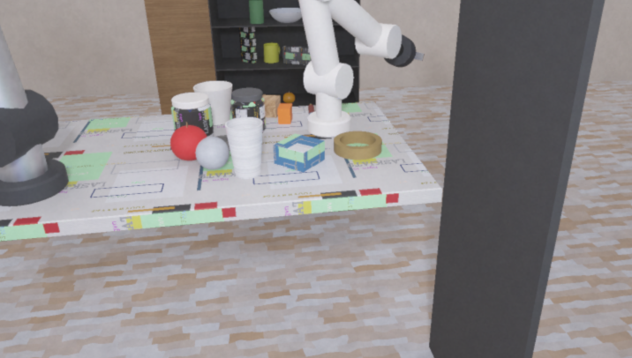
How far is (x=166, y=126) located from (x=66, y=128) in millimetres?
239

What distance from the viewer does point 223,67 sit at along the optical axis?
278.8 centimetres

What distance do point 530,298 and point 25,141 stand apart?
1.016 metres

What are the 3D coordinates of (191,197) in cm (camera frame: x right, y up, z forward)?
(-22.1, -3.2, 94.8)

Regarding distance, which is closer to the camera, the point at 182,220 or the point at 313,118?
the point at 182,220

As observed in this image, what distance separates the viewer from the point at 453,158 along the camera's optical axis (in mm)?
1481

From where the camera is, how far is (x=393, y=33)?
1208 millimetres

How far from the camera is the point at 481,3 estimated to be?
122.6 centimetres

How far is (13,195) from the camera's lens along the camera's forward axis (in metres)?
0.919

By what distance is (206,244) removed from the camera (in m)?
2.472

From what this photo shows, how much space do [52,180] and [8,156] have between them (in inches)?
3.28

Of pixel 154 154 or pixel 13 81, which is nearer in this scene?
pixel 13 81

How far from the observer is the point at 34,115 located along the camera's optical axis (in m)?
0.923

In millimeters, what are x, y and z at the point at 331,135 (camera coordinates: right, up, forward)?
(35, 98, 1186)

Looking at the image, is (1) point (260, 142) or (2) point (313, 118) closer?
(1) point (260, 142)

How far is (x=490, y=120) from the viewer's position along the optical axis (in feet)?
4.040

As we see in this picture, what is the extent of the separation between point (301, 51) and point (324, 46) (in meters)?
1.733
